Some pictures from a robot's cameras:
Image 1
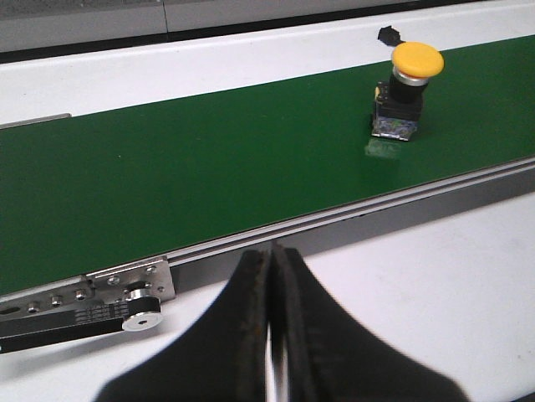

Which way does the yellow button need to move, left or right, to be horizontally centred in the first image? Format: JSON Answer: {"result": "left"}
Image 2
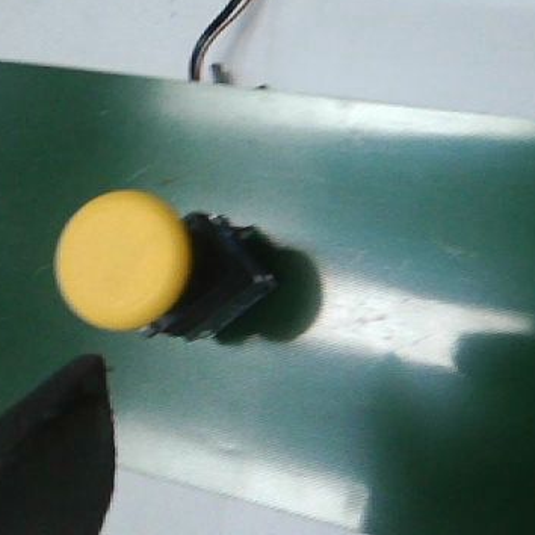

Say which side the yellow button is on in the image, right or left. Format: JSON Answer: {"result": "left"}
